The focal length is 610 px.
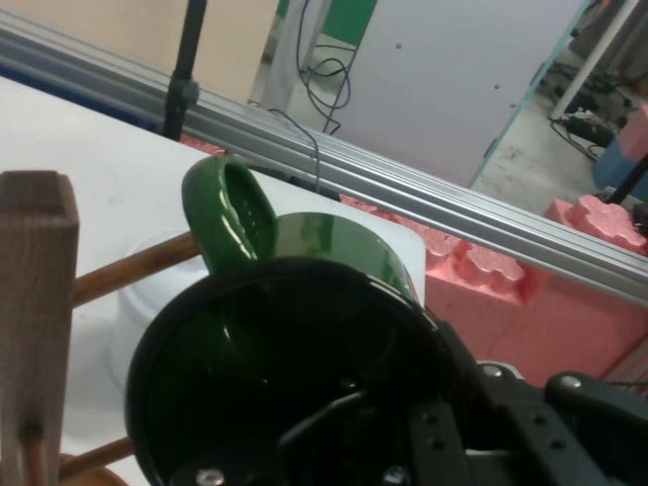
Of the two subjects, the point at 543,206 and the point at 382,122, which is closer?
the point at 382,122

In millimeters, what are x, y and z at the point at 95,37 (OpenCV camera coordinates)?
(-349, -313, 943)

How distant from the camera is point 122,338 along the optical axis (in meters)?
0.459

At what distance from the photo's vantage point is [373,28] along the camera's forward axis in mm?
1027

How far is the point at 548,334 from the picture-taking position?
1251 millimetres

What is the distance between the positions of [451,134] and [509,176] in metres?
1.416

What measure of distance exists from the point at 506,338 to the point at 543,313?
0.098m

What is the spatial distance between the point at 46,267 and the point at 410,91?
967 mm

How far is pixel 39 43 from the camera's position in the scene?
0.857 meters

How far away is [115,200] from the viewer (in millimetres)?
648

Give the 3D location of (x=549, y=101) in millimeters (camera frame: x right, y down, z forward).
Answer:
(1199, -753, 3297)

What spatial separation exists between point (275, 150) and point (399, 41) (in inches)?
11.52

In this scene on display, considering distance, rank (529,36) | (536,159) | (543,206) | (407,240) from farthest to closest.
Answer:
(536,159)
(543,206)
(529,36)
(407,240)

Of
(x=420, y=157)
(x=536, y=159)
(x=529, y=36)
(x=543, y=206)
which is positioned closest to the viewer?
(x=529, y=36)

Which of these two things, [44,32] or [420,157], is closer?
[44,32]

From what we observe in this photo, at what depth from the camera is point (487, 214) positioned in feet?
3.281

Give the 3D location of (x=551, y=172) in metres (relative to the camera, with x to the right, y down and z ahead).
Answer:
(0.972, -0.300, 2.645)

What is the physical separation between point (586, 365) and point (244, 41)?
0.952 m

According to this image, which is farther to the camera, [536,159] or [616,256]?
[536,159]

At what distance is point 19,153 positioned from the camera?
65.3 cm

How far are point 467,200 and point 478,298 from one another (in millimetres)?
273

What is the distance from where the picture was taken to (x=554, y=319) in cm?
121.9

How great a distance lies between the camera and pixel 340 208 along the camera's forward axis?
770 mm
